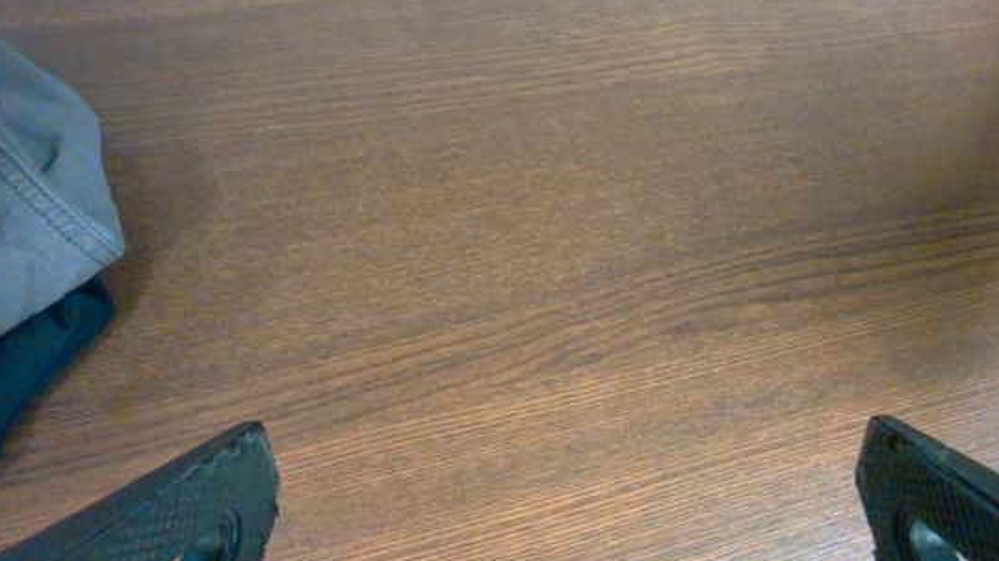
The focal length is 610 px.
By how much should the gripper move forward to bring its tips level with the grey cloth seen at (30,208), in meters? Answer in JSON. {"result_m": 0.157}
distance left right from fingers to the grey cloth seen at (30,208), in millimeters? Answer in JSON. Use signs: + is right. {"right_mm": -226}
